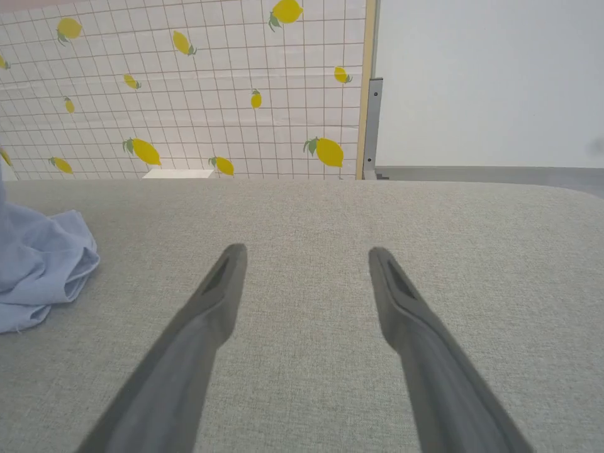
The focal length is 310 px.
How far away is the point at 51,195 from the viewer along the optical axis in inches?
16.84

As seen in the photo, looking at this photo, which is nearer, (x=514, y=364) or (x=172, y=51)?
(x=514, y=364)

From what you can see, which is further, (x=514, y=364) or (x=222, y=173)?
(x=222, y=173)

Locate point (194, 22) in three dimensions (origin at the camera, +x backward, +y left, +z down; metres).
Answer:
(-0.756, 0.267, -0.510)

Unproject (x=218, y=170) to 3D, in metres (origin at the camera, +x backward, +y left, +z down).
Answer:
(-0.998, 0.268, -0.182)

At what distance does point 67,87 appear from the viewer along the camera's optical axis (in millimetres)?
883

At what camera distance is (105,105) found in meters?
0.906

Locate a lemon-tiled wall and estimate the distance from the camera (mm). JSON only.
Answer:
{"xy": [177, 95], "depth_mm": 868}

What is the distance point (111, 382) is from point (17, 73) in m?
1.129

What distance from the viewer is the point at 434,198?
1.275 ft

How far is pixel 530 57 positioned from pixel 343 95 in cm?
56.1

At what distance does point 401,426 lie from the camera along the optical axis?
7.03 inches

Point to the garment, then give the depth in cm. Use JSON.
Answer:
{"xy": [7, 277], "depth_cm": 22.2}

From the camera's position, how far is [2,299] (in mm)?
227

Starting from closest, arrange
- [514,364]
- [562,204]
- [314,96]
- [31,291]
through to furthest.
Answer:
[514,364]
[31,291]
[562,204]
[314,96]

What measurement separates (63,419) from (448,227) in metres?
0.361

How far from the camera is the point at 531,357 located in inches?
8.27

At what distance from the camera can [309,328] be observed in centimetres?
23.1

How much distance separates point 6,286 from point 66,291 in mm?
40
